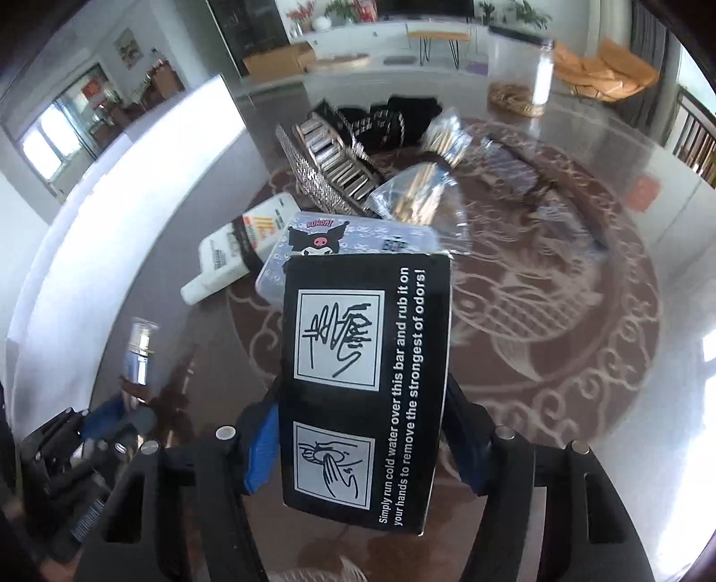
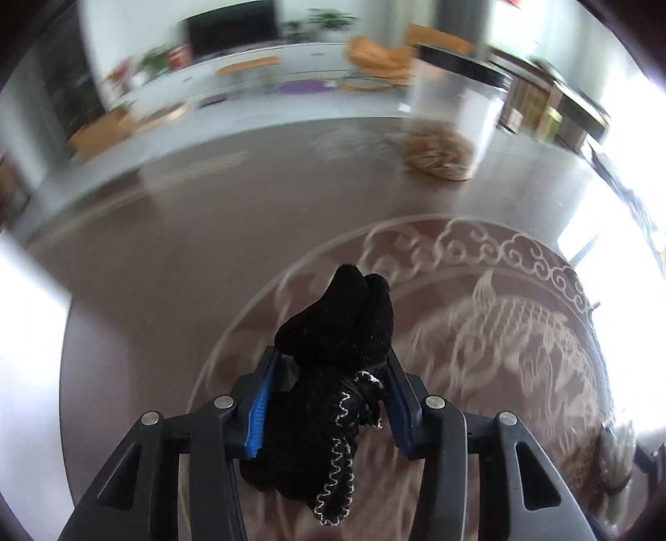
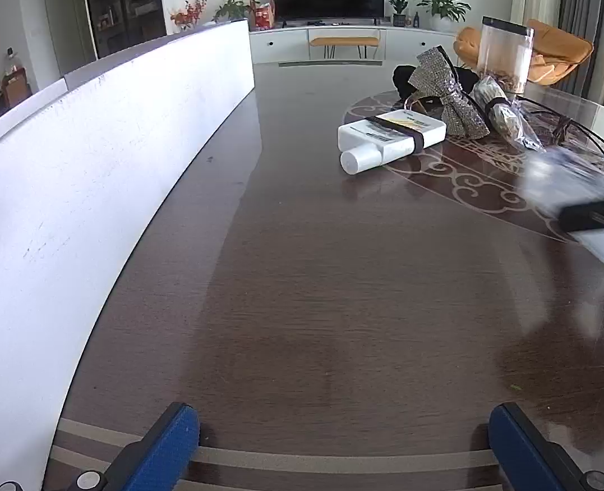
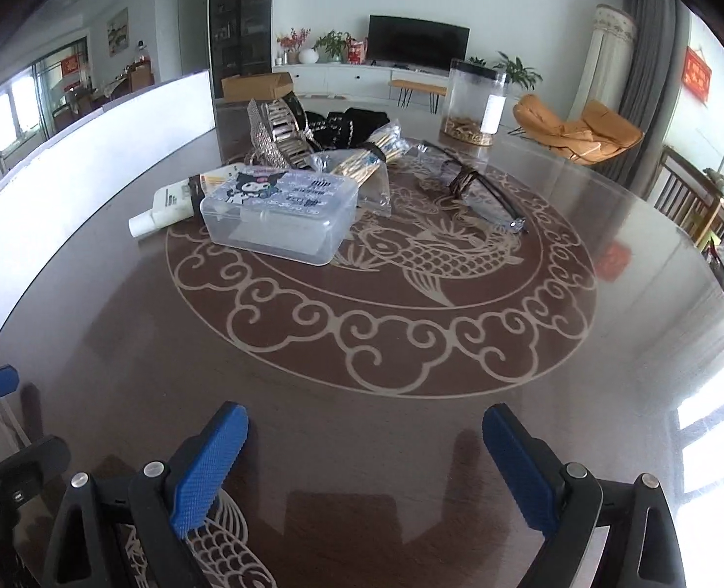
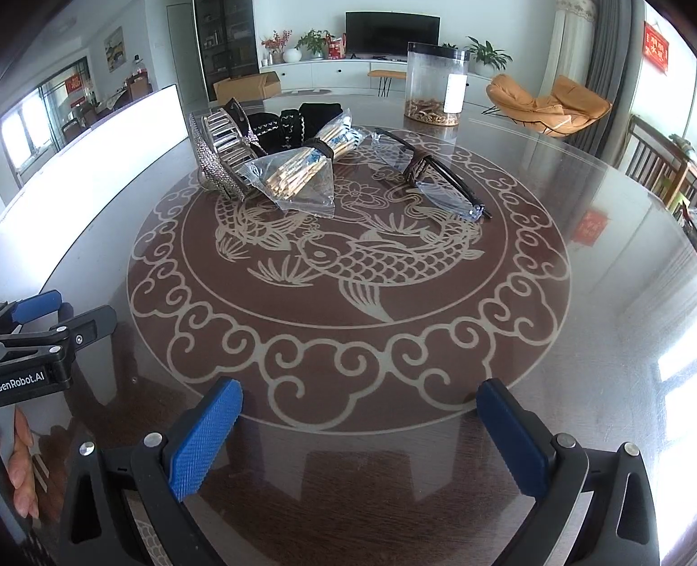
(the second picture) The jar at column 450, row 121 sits 18 centimetres from the camera.
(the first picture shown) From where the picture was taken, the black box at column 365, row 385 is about 8 centimetres away.
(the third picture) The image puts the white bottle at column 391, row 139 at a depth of 24 centimetres.
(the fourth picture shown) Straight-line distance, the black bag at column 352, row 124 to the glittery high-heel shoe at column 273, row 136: 11 centimetres.
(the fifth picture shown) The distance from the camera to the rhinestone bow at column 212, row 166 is 18 centimetres.
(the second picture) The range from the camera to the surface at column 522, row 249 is 18 centimetres.
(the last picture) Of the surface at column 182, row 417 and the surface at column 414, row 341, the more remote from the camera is the surface at column 414, row 341.
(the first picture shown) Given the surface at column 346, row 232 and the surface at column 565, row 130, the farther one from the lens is the surface at column 565, row 130.
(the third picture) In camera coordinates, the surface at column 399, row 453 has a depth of 10 centimetres.
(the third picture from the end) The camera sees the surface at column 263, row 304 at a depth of 15 centimetres.
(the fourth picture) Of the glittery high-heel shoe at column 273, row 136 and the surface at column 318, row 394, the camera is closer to the surface at column 318, row 394.
